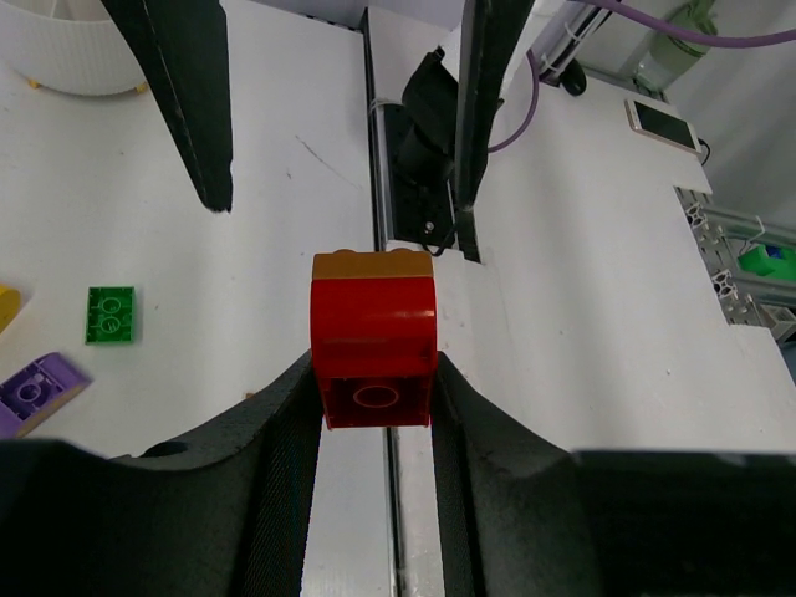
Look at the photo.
Query: How wide is the red lego, so I know how far to open the claw in cm?
Result: 3.1
Query: Identify the one closer to the camera: the purple brick or the red lego.
Result: red lego
Query: Estimate, in the real 3D scene, the distance from the purple brick at x=34, y=392 to the red lego at x=374, y=299. (in cm)
Result: 33.0
